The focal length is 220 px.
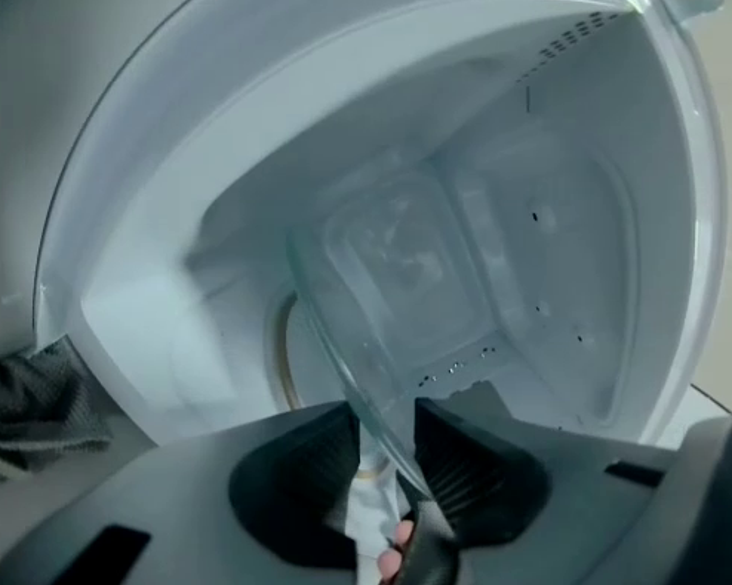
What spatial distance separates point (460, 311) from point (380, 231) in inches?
6.08

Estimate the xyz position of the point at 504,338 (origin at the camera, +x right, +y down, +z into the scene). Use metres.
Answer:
(0.192, 0.064, 0.274)

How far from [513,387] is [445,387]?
8.7 centimetres

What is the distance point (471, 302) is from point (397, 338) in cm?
11.4

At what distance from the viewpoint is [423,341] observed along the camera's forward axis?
0.305 meters

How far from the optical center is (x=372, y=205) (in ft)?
0.824

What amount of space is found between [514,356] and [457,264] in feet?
0.478

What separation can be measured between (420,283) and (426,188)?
11.9cm

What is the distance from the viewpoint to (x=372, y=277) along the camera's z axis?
0.942ft

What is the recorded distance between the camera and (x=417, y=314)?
30.0 centimetres

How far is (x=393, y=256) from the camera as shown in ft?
0.910

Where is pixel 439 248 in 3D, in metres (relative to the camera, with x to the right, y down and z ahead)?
(0.092, -0.056, 0.269)

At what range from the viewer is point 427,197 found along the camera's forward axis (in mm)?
245

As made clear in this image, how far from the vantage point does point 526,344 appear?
228mm

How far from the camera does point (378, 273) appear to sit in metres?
0.286

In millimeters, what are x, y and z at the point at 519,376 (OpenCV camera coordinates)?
(187, 105, 229)

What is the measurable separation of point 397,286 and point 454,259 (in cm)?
8.1

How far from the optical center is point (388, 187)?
23.7 centimetres
